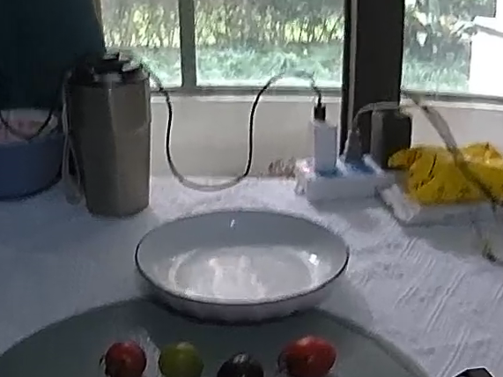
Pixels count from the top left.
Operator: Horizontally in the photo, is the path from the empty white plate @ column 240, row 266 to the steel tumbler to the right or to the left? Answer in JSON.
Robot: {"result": "left"}
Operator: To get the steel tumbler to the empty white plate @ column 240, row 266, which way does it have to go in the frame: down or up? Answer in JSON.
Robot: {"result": "down"}
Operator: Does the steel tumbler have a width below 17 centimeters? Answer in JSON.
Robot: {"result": true}
